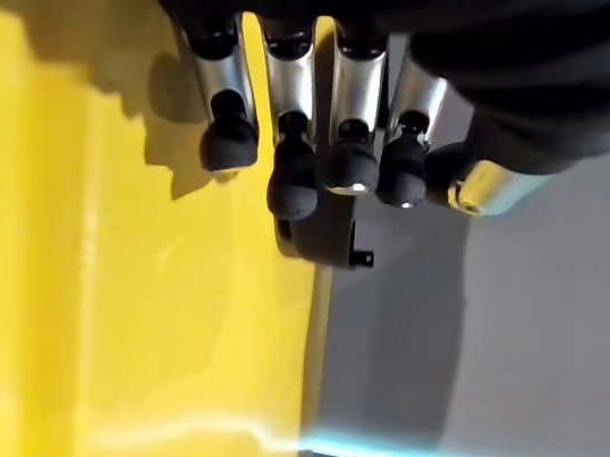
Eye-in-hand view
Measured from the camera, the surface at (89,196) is 3 inches away.
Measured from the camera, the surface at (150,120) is 4 inches away.
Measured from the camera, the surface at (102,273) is 4 inches away.
